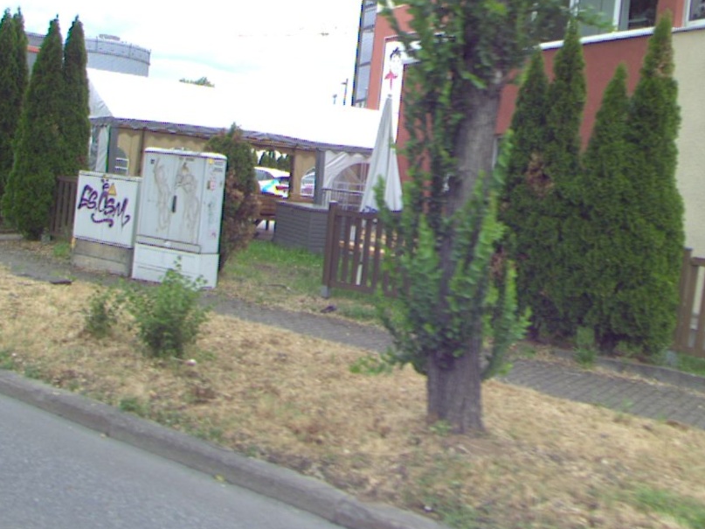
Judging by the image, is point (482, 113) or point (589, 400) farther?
point (589, 400)

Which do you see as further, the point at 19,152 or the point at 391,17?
the point at 19,152

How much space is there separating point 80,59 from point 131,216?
3645mm

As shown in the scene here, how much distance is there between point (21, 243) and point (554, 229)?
8437mm

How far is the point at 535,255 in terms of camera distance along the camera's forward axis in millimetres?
8489

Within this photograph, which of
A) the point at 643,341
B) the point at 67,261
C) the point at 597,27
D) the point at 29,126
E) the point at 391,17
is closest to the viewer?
the point at 597,27

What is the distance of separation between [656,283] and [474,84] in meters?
4.22

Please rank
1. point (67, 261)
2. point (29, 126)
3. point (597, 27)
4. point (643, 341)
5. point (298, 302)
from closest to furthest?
point (597, 27) < point (643, 341) < point (298, 302) < point (67, 261) < point (29, 126)

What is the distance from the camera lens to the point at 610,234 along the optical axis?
827 cm

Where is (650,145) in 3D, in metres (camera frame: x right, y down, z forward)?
(2.87, -1.10, 8.14)

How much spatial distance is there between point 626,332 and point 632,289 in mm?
393

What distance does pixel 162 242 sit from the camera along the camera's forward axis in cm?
1070

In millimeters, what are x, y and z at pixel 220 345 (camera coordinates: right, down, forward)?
(-1042, 616, 6924)

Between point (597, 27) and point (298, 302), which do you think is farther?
point (298, 302)

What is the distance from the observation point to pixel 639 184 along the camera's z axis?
811 centimetres

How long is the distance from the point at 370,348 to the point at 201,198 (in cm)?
338

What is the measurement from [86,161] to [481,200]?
10.2m

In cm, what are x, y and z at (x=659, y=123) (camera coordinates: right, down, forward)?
(295, -130, 813)

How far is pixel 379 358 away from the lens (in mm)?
7204

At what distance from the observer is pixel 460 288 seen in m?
4.63

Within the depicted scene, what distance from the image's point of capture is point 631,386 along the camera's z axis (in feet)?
24.7

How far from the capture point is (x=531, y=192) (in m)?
8.66

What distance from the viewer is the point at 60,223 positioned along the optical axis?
13.3 meters
